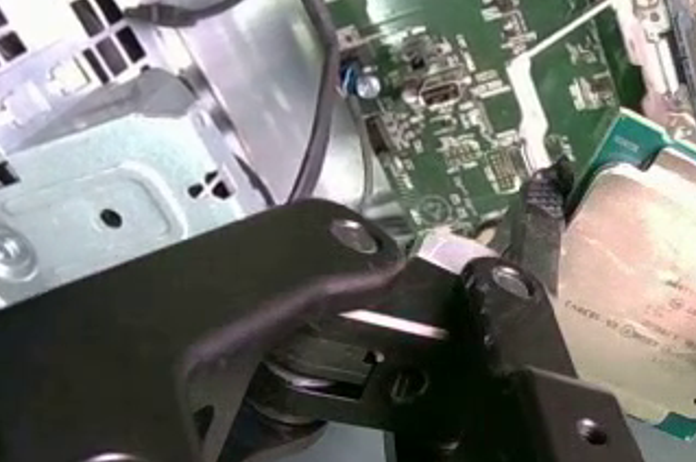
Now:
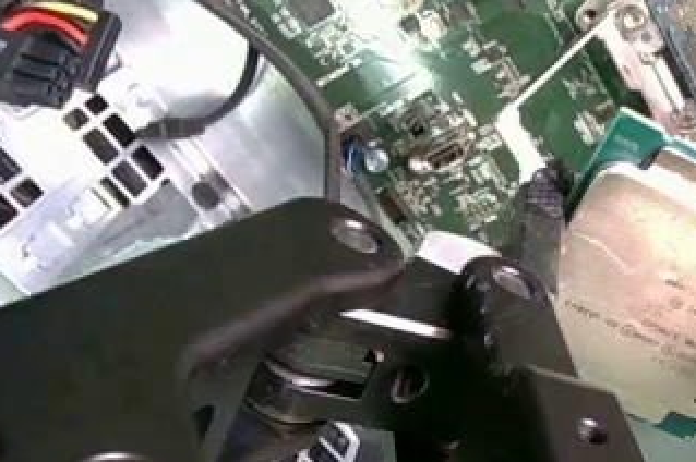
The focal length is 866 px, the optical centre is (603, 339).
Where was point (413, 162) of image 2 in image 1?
[406, 94]
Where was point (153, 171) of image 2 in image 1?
[135, 54]
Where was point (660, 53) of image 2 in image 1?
[664, 35]
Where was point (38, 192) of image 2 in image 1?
[21, 49]
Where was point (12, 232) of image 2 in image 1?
out of view
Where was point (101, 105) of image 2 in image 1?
out of view
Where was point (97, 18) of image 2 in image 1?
out of view
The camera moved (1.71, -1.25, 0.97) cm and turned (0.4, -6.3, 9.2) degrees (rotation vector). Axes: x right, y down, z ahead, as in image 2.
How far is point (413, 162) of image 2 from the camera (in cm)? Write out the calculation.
Match in image 1: (406, 94)
Lens distortion: small
Corrected for the turn = (406, 94) rotated by (-0.4, 6.3, -9.2) degrees = (469, 132)
Parallax in x = 469 - 413 = 56 px
Pixels from centre = 469 - 603 = -134 px
Depth = (focal length × move right - pixels from centre × move ahead) / parallax = (866 × 1.71 - (-134) × 0.97) / 56 = (1480.86 - (-129.98)) / 56 = 1610.84 / 56 = 28.8 cm
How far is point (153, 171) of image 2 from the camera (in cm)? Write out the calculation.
Match in image 1: (135, 54)
Lens distortion: small
Corrected for the turn = (135, 54) rotated by (-0.4, 6.3, -9.2) degrees = (216, 142)
Parallax in x = 216 - 153 = 63 px
Pixels from centre = 216 - 603 = -387 px
Depth = (focal length × move right - pixels from centre × move ahead) / parallax = (866 × 1.71 - (-387) × 0.97) / 63 = (1480.86 - (-375.39)) / 63 = 1856.25 / 63 = 29.5 cm
